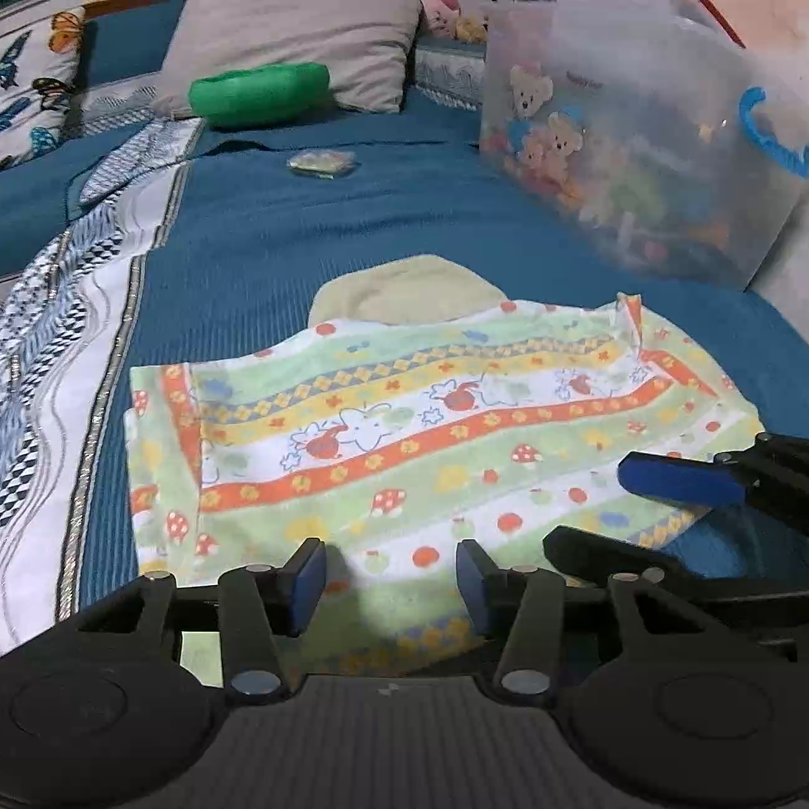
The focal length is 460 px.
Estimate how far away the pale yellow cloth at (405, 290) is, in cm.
29.8
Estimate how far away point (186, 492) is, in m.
0.17
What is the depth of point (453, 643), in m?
0.15
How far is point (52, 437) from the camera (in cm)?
20.5
